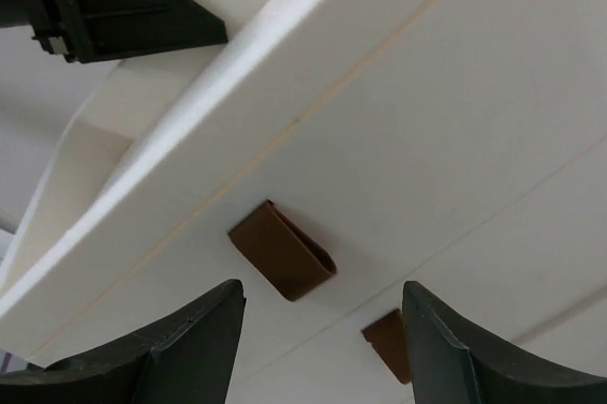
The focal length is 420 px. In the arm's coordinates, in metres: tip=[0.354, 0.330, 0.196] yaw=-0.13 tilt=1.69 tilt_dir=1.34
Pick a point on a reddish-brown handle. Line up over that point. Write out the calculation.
Reddish-brown handle: at (282, 252)
Going straight down, the gripper lands at: (321, 288)
Error right in the image ≈ -0.003 m
Error up in the image ≈ 0.006 m
Image right, in the arm's axes = (cos(yaw), sin(yaw)) = (cos(-0.13), sin(-0.13)) = (0.992, -0.130)
Image up, in the arm's axes = (-sin(yaw), cos(yaw)) = (0.130, 0.992)
Move = error right · image right + error up · image up = -0.003 · (0.992, -0.130) + 0.006 · (0.130, 0.992) = (-0.002, 0.006) m
New position = tip + move = (0.354, 0.330) + (-0.002, 0.006) = (0.352, 0.336) m
Length of the move = √((-0.002)² + 0.006²) = 0.006 m
Lined up to begin with (within 0.02 m)? 0.006 < 0.02, so yes
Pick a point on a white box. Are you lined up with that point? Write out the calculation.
White box: at (468, 141)
Going straight down, the gripper lands at: (321, 288)
Error right in the image ≈ 0.065 m
Error up in the image ≈ 0.024 m
Image right, in the arm's axes = (cos(yaw), sin(yaw)) = (cos(-0.13), sin(-0.13)) = (0.992, -0.130)
Image up, in the arm's axes = (-sin(yaw), cos(yaw)) = (0.130, 0.992)
Move = error right · image right + error up · image up = 0.065 · (0.992, -0.130) + 0.024 · (0.130, 0.992) = (0.068, 0.015) m
New position = tip + move = (0.354, 0.330) + (0.068, 0.015) = (0.422, 0.345) m
Length of the move = √(0.068² + 0.015²) = 0.070 m
Lined up (within 0.02 m)? 0.070 ≥ 0.02, so no
